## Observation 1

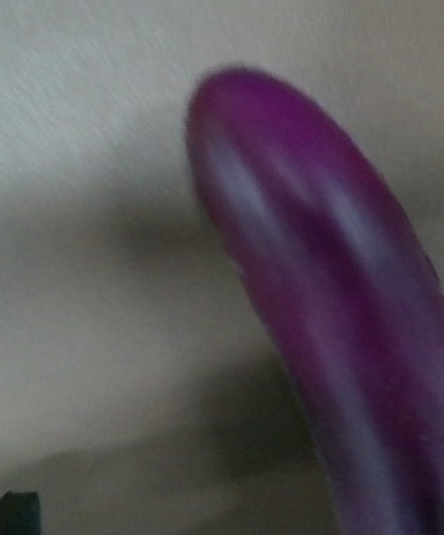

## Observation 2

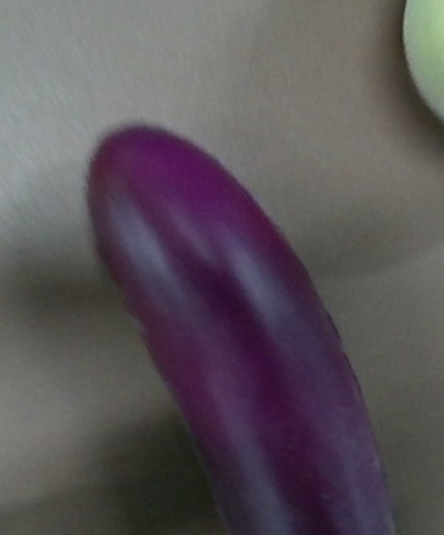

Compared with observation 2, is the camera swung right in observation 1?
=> no
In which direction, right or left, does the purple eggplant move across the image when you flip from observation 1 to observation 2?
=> left
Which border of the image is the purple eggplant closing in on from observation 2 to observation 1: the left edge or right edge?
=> right edge
